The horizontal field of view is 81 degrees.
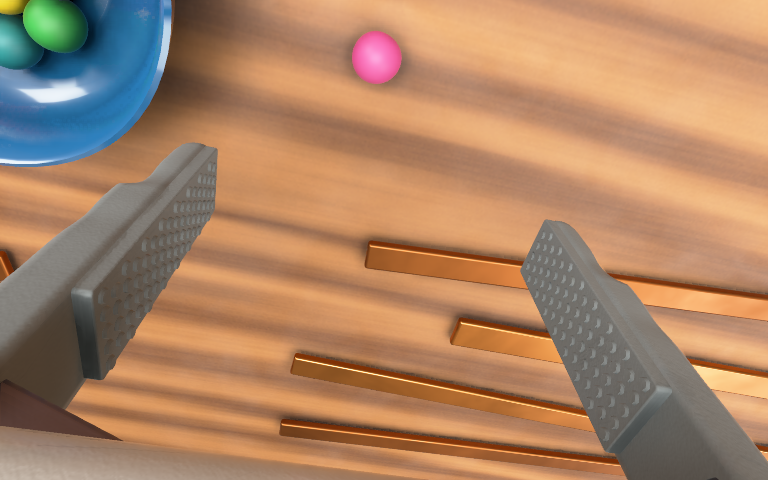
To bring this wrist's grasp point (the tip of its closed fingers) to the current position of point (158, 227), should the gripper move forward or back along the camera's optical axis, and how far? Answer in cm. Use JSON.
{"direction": "back", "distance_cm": 4.8}

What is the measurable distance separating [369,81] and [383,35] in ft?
0.06

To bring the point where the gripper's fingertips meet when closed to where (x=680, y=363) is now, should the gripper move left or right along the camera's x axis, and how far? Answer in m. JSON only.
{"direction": "right", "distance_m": 0.064}

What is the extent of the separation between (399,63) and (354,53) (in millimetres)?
20

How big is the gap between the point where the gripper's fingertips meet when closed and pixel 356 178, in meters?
0.10

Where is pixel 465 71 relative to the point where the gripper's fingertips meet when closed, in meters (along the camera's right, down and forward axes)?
(0.039, -0.071, 0.065)

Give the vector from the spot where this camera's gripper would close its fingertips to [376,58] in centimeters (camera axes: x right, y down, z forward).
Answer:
(-0.2, -6.8, 4.2)

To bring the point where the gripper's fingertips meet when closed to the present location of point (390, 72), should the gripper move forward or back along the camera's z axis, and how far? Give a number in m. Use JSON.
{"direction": "forward", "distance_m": 0.048}

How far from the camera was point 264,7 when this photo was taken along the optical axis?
0.645 feet

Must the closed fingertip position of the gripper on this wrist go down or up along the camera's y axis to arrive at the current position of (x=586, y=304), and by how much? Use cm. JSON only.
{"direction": "down", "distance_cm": 2.5}

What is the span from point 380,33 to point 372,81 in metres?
0.02

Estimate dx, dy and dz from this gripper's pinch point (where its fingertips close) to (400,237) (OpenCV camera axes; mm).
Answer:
(10, 7, 115)

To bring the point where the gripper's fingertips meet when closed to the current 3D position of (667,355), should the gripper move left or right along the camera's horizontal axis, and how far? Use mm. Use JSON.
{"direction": "right", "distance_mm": 62}

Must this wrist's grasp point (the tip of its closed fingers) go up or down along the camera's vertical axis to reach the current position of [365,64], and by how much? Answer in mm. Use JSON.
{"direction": "up", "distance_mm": 66}

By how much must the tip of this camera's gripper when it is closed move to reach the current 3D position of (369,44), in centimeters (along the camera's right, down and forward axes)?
(-0.5, -7.4, 4.2)

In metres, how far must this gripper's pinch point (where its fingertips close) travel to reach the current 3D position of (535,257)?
0.05

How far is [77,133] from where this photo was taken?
188 mm

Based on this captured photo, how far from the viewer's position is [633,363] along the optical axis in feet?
0.32

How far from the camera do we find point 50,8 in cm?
17.5

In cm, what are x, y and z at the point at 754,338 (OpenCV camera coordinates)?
(25.3, 6.7, 30.6)
